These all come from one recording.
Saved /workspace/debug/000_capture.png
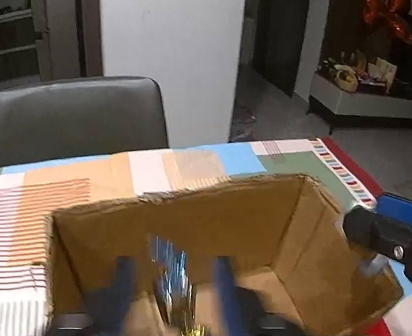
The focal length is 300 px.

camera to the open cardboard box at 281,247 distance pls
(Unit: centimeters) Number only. 33.2
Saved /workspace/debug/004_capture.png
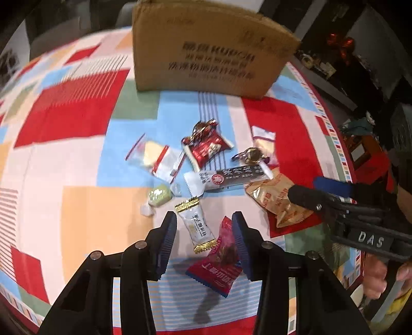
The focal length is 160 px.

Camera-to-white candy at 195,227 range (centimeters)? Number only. 16.4
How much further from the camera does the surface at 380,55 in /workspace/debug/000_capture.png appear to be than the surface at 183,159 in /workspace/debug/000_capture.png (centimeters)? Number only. 173.7
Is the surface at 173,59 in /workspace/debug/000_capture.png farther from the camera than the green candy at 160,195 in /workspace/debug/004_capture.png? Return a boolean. True
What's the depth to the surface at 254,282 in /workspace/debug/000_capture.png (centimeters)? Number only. 33.8
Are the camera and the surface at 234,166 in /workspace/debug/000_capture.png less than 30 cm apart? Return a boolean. False
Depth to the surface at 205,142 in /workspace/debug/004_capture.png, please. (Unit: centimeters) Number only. 18.9
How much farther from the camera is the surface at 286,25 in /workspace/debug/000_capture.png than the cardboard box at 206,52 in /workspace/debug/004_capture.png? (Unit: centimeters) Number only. 251.3
